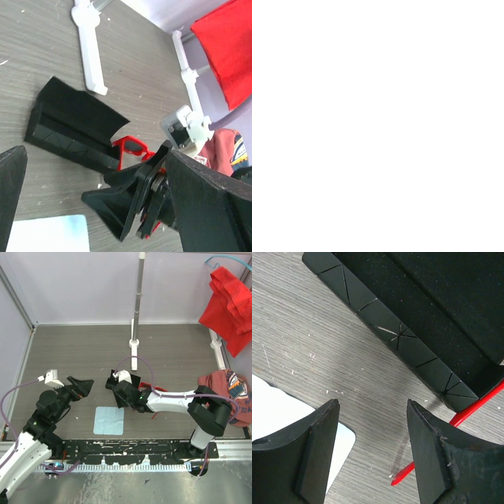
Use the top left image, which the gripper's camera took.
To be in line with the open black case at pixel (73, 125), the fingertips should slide four centimetres left.
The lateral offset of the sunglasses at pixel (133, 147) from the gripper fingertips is seven centimetres right.
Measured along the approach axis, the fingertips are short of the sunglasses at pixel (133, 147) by eighteen centimetres.
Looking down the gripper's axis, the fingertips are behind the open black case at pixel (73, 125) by seventeen centimetres.
